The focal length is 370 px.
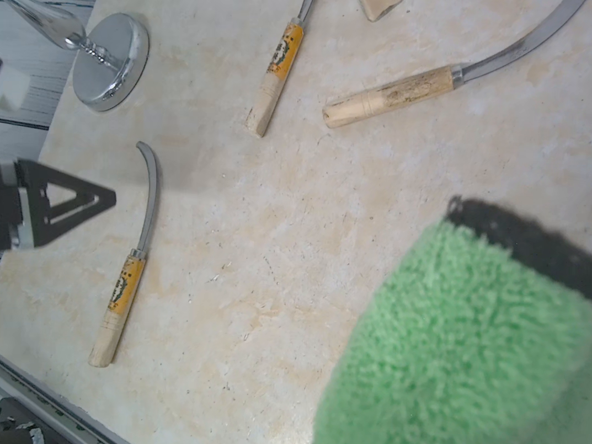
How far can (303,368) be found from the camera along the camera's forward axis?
0.34 metres

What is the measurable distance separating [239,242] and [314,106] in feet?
0.53

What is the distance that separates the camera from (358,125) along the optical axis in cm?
37.3

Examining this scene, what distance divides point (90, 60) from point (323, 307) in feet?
1.81

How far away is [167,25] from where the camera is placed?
60.1cm

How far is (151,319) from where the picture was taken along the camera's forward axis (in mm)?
468

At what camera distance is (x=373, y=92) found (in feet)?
1.14

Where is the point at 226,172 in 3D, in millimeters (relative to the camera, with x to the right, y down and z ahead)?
(-78, -53, 459)

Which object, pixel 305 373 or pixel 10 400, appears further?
pixel 10 400

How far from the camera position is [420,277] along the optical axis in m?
0.06

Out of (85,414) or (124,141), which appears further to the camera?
(124,141)

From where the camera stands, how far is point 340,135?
383mm

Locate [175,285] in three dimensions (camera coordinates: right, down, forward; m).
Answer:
(-0.136, 0.072, 0.460)

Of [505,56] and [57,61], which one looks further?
[57,61]

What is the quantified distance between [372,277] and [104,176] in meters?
0.45

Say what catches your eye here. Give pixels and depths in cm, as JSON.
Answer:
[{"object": "green rag", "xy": [457, 373], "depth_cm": 5.4}]

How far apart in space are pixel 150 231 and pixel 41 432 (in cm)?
25.6

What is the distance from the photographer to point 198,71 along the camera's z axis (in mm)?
535
